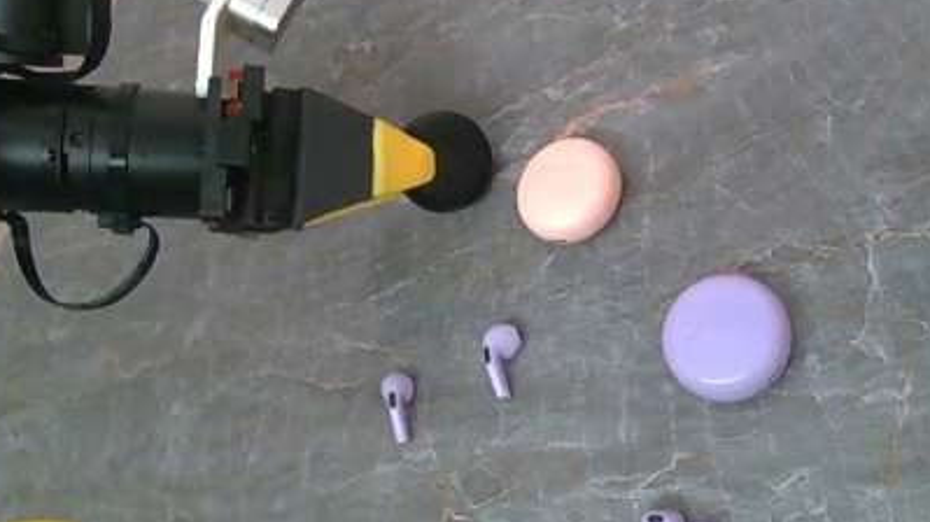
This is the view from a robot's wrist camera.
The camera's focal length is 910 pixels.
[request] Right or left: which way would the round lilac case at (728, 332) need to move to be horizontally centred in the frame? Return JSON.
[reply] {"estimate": "left"}
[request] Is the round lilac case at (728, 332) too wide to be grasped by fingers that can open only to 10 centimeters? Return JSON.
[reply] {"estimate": false}
